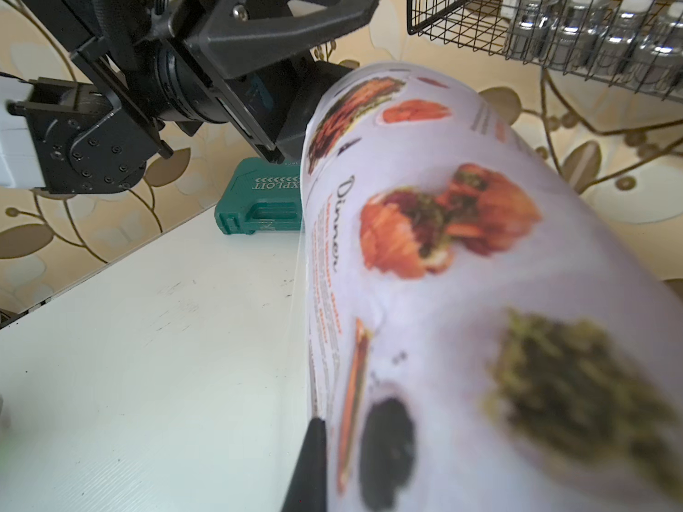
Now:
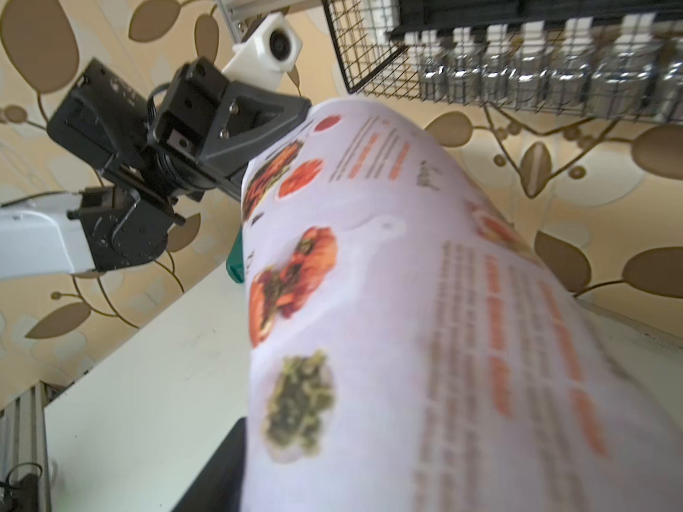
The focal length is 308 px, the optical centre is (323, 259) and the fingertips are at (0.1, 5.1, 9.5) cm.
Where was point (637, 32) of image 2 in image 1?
out of view
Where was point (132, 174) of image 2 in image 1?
[113, 73]
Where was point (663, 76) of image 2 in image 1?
out of view
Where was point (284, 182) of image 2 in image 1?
[388, 110]
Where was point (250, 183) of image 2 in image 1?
[324, 118]
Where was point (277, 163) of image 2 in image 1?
[363, 94]
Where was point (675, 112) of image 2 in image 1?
out of view
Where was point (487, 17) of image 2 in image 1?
out of view
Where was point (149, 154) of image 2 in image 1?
[145, 53]
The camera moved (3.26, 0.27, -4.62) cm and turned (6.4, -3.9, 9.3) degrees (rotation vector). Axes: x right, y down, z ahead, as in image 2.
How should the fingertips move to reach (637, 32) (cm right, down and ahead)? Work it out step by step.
Same point in image 1: out of view, so can't triangulate
Depth by eye ≈ 15.9 cm
Right of the camera ≈ 16.3 cm
Down from the camera ≈ -11.0 cm
Offset = (right, down, depth) - fingertips = (16.3, -11.0, 15.9) - (0.1, 5.1, 9.5) = (16.2, -16.1, 6.4) cm
Between the fingers? no
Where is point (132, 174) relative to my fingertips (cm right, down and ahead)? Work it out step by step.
Same point in image 1: (113, 73)
Lens distortion: small, but non-square pixels can throw off triangulation
Depth by eye ≈ 24.9 cm
Right of the camera ≈ -15.5 cm
Down from the camera ≈ -6.5 cm
Offset = (right, down, depth) - fingertips = (-15.5, -6.5, 24.9) - (0.1, 5.1, 9.5) = (-15.6, -11.6, 15.4) cm
Between the fingers? no
